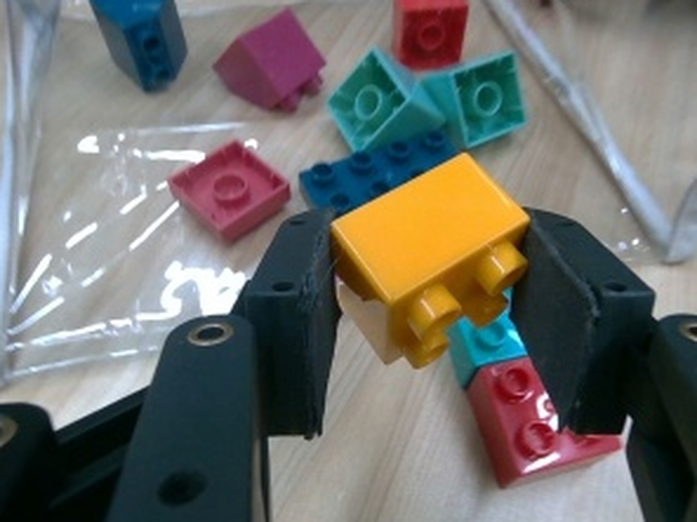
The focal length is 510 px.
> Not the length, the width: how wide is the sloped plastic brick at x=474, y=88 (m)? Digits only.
0.034
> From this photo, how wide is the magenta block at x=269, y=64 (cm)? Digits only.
4.1
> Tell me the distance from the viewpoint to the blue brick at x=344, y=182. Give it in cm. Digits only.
19.6
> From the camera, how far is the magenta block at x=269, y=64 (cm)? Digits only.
21.3
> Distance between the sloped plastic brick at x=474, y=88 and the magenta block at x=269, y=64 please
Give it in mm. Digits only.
86
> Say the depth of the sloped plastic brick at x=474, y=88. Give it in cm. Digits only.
21.0
